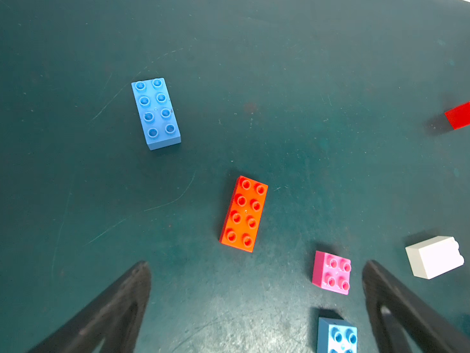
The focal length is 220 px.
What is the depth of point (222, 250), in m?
0.212
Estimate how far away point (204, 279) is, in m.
0.201
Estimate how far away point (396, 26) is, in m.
0.390
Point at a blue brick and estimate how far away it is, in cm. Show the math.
Position in the image: (157, 117)
Opposite edges: (147, 80), (165, 146)
Apparent size = sqrt((165 - 147)^2 + (146 - 80)^2) = 68 px
Physical size: about 6.7 cm
Distance from the camera = focal length * physical size / apparent size = 220 * 6.7 / 68 = 21.7 cm
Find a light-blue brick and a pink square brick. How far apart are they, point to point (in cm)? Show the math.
Light-blue brick: pixel (336, 339), depth: about 20.3 cm
Pink square brick: pixel (332, 266), depth: about 21.7 cm
Offset in the image plane: about 5.7 cm
Depth offset = 21.7 - 20.3 = 1.4 cm
Distance = sqrt(offset in the image plane^2 + depth offset^2) = sqrt(5.7^2 + 1.4^2) = 5.9 cm
